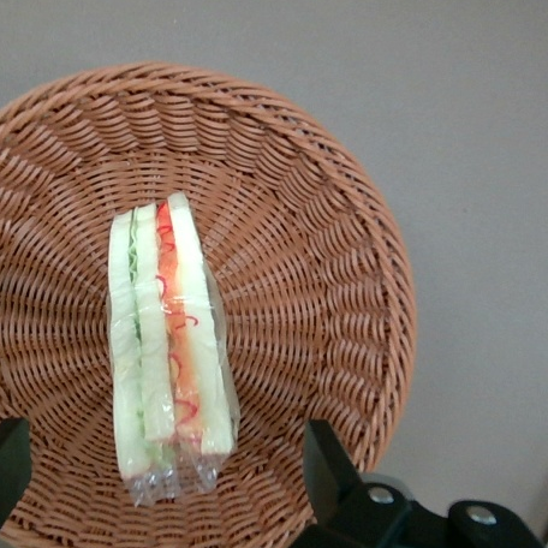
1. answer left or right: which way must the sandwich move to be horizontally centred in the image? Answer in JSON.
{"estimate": "right"}
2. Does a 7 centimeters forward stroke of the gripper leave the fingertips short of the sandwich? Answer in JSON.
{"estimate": false}
